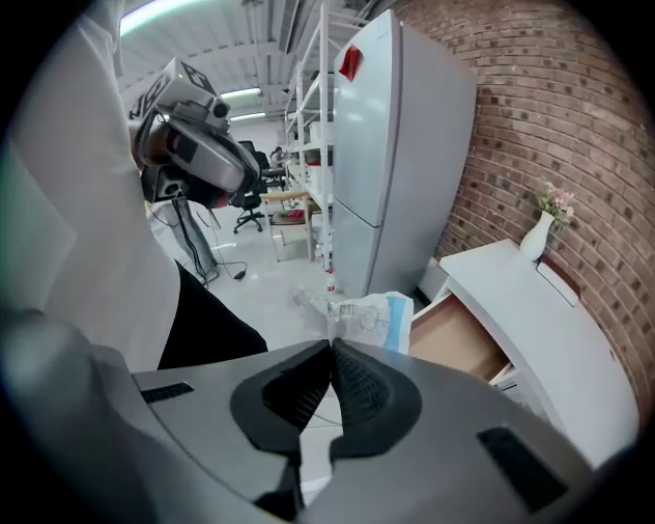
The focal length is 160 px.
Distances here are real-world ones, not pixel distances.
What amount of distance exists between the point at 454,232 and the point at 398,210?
55.1 centimetres

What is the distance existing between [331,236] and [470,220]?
101.7 cm

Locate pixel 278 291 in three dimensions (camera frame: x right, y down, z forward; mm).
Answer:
(-434, 256, 1340)

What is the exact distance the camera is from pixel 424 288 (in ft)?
3.856

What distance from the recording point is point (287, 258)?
1.685 m

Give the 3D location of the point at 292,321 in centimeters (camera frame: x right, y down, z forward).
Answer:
(-25.8, 43.9, 111.4)

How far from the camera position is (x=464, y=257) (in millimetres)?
405

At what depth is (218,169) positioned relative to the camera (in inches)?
4.08

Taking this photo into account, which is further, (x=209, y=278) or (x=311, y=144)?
(x=209, y=278)

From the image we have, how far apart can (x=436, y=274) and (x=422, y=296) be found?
0.847 ft

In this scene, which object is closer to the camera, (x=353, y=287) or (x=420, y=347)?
(x=420, y=347)

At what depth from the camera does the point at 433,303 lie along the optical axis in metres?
0.464

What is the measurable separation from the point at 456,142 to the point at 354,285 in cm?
102.9

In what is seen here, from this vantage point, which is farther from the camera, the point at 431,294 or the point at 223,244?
the point at 223,244

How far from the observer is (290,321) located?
1114 millimetres

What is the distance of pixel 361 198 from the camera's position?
736 millimetres

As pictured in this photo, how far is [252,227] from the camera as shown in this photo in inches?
90.01

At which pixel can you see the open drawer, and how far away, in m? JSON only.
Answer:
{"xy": [456, 336], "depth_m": 0.438}

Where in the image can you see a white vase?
(536, 235)
